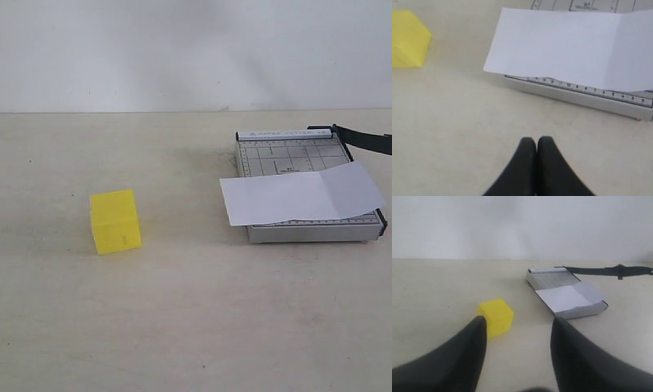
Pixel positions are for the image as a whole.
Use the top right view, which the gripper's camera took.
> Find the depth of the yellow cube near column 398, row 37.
around 39.9 cm
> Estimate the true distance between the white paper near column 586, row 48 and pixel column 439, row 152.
around 22.7 cm
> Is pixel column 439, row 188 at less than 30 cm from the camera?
no
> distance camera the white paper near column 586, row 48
around 34.2 cm
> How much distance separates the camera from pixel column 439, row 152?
around 38.5 cm
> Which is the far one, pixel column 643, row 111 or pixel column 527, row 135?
pixel column 527, row 135
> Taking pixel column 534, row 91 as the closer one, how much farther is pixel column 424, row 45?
around 8.5 cm
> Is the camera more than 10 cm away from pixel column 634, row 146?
yes
